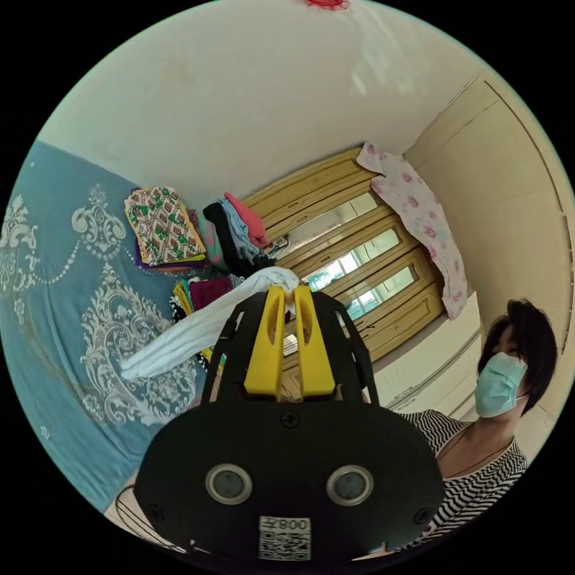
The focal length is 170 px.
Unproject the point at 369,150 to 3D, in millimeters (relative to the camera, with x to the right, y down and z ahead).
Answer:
(898, -1579, 1334)

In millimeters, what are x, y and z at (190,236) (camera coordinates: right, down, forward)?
(-558, -322, 835)

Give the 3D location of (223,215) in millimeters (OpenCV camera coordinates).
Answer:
(-463, -551, 1076)

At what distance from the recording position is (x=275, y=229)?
153.1 cm

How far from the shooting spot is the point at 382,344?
1.67 metres

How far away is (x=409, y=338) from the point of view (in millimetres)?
1686

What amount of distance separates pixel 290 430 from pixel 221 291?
0.86 metres

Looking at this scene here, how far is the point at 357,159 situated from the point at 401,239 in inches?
38.30

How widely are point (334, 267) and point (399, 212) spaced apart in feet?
3.03

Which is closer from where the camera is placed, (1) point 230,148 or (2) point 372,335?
(1) point 230,148

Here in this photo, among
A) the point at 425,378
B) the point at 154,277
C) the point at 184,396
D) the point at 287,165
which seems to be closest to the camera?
the point at 184,396

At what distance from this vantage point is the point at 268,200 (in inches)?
59.45

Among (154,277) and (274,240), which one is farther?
(274,240)

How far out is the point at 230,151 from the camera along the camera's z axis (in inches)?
35.11

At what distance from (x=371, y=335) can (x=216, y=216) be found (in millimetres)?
1833

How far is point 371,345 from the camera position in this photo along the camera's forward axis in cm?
166.6

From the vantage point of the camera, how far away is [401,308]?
162.0cm

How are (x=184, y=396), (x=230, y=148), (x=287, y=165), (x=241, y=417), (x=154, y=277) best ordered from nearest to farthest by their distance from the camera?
(x=241, y=417) → (x=184, y=396) → (x=154, y=277) → (x=230, y=148) → (x=287, y=165)

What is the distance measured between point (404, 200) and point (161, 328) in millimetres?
2230

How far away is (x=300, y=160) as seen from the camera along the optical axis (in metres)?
1.36

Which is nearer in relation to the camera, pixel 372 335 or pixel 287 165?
pixel 287 165

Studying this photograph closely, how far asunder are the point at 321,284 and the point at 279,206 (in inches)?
34.06

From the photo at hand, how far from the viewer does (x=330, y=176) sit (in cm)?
144.6
